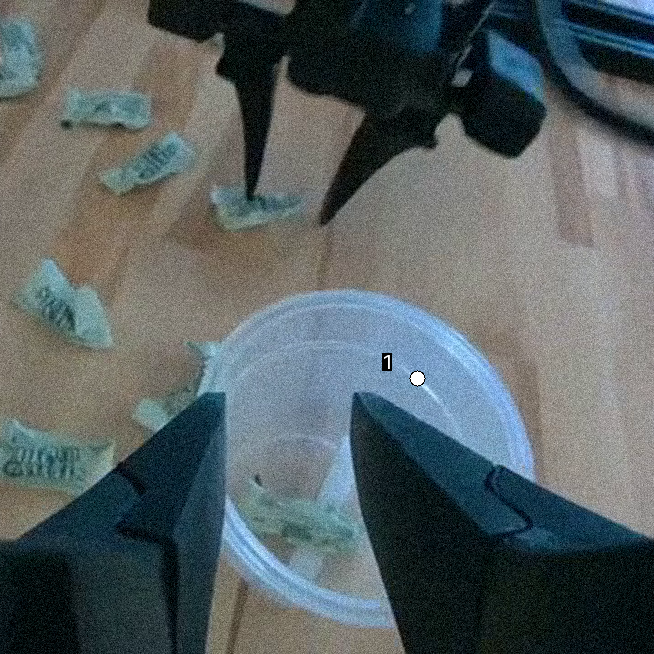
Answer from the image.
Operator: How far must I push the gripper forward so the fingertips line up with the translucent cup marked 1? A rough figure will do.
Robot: 104 millimetres
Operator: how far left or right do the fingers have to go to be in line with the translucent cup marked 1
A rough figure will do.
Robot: 53 millimetres to the right
